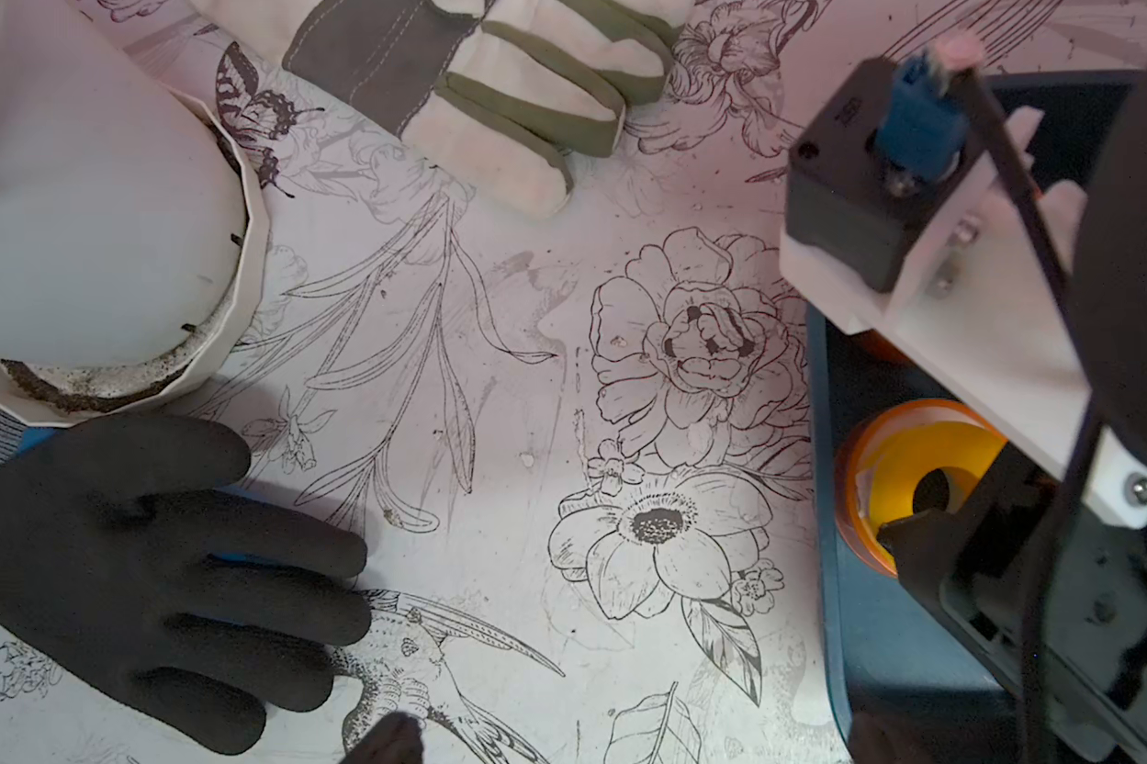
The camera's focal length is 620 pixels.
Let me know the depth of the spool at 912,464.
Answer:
That's 23 cm.
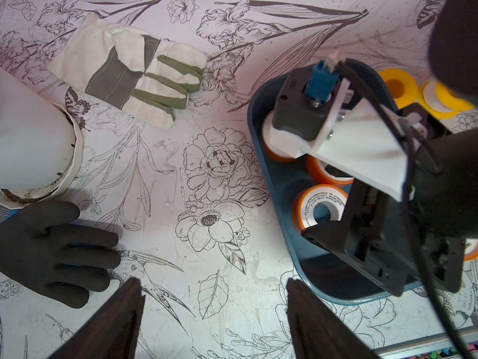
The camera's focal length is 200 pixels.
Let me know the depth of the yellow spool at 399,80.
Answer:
That's 27 cm.
